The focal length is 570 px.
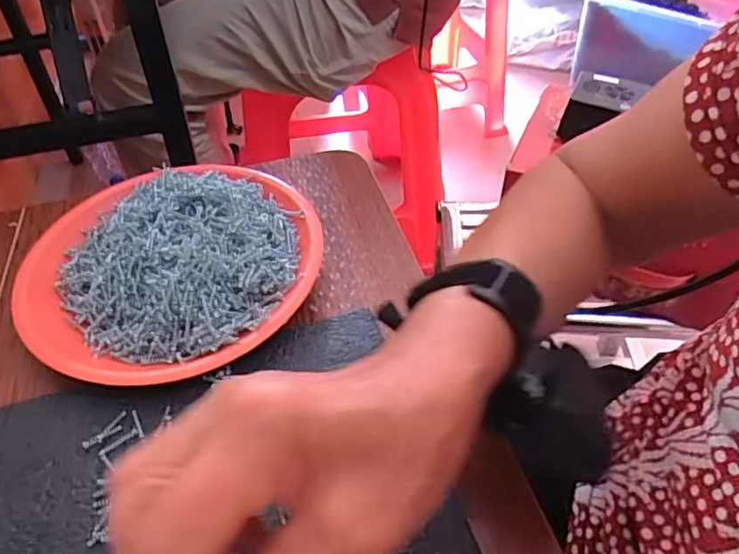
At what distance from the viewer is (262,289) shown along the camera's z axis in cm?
34.4

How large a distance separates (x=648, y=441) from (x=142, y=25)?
1.808ft

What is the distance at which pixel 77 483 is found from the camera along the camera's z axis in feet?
0.908

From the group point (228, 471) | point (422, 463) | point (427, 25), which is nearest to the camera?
point (228, 471)

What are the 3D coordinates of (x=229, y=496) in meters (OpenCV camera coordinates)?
(-0.038, 0.058, 0.153)

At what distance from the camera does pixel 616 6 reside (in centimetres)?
136.1

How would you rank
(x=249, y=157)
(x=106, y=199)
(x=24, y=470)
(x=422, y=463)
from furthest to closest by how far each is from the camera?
(x=249, y=157)
(x=106, y=199)
(x=24, y=470)
(x=422, y=463)

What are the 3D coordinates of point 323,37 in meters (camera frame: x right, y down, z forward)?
(-0.059, -0.307, 0.705)

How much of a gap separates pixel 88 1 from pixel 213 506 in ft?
5.159

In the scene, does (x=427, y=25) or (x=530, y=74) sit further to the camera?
(x=530, y=74)

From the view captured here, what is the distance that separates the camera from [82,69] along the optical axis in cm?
57.6

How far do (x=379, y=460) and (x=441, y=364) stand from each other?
0.048 meters

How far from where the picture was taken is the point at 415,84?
0.859 meters

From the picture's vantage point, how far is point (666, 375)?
360 mm

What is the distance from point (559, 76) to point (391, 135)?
0.621 meters

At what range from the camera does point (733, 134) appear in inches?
9.45

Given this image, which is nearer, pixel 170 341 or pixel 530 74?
pixel 170 341

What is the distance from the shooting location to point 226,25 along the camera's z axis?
678 millimetres

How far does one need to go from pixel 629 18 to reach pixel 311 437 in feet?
5.069

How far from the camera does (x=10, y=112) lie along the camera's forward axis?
4.073ft

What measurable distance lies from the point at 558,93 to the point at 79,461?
63.0 centimetres

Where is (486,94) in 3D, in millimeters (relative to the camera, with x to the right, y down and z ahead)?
(269, -427, 1327)
